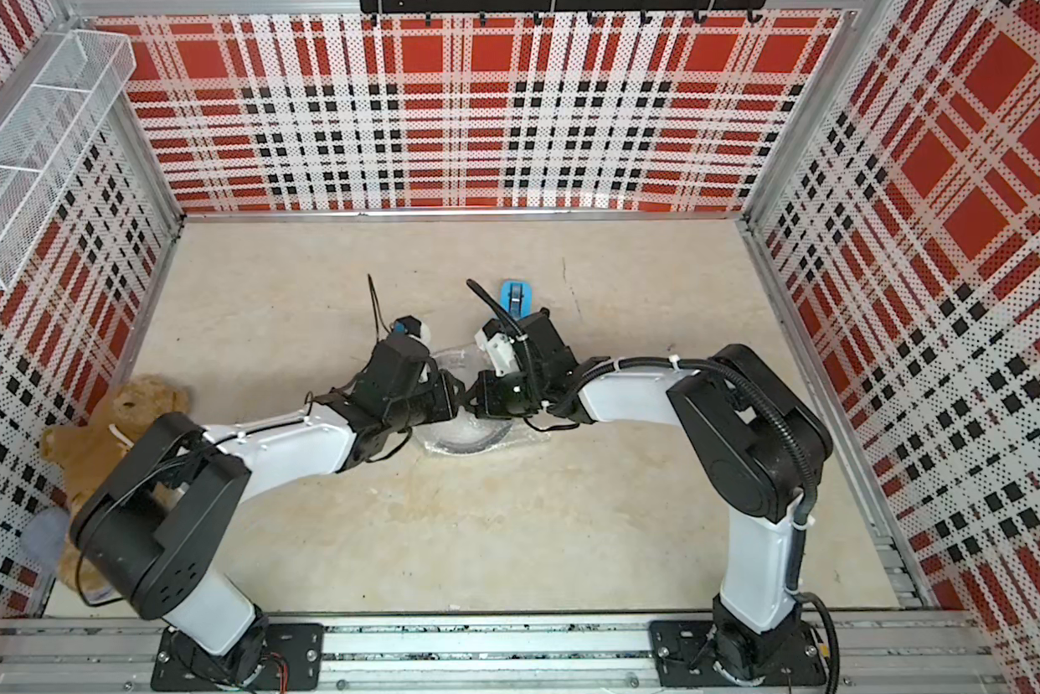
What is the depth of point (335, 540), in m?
0.844
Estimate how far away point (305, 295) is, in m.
1.115
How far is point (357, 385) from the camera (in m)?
0.722
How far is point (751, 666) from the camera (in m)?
0.661
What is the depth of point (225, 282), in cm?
114.2
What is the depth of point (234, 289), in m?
1.134
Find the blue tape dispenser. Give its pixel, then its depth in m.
(516, 297), 1.049 m
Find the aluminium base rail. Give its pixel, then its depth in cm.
(384, 679), 74.0 cm
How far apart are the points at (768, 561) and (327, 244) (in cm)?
86.4
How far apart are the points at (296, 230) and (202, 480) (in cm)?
81.9
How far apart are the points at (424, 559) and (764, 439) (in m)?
0.497
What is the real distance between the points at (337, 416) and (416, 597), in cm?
31.3
